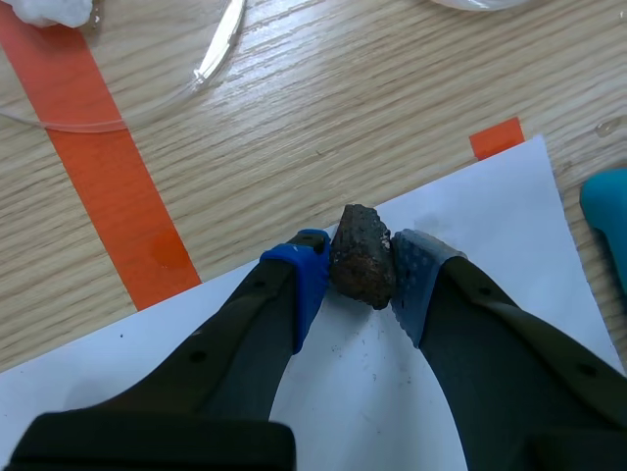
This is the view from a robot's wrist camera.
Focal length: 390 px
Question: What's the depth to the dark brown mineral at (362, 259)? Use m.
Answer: 0.117 m

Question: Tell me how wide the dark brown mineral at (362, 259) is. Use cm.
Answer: 2.0 cm

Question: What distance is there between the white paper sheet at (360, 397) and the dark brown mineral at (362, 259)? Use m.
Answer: 0.046 m

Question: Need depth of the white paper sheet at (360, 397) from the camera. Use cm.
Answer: 12.4 cm

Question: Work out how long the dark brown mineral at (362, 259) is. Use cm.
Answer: 3.0 cm

